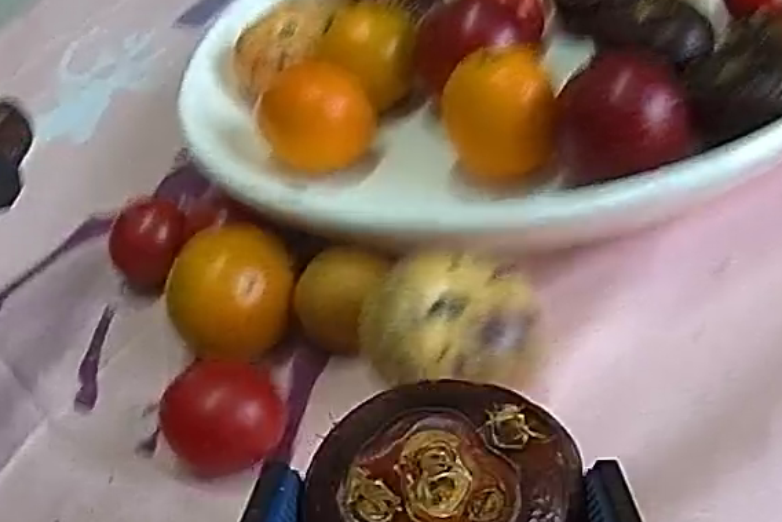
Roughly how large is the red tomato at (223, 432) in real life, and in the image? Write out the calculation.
Actual size ≈ 2.8 cm
Edge pixels: (223, 362), (223, 477)
Apparent size = 477 − 362 = 115 px
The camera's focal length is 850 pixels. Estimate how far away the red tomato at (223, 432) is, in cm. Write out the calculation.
Distance from the camera = focal length × actual size / apparent size = 850 × 2.8 / 115 = 20.7 cm
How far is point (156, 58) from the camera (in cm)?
42.0
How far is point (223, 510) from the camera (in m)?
0.200
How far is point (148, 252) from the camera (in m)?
0.261
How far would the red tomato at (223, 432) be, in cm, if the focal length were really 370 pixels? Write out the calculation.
Distance from the camera = focal length × actual size / apparent size = 370 × 2.8 / 115 = 9.0 cm
